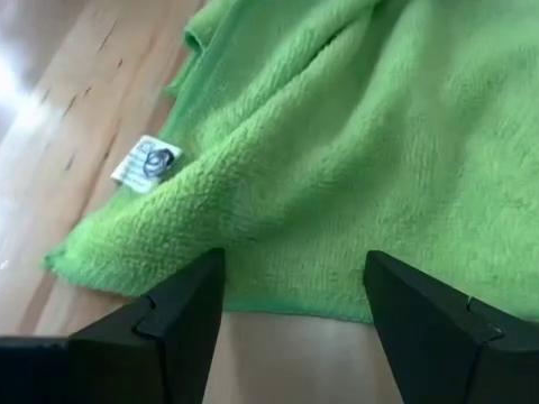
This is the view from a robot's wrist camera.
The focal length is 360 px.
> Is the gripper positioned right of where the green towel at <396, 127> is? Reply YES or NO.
NO
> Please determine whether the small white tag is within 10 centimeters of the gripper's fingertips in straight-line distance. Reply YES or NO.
YES
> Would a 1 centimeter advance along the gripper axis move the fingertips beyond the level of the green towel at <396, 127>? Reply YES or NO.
NO
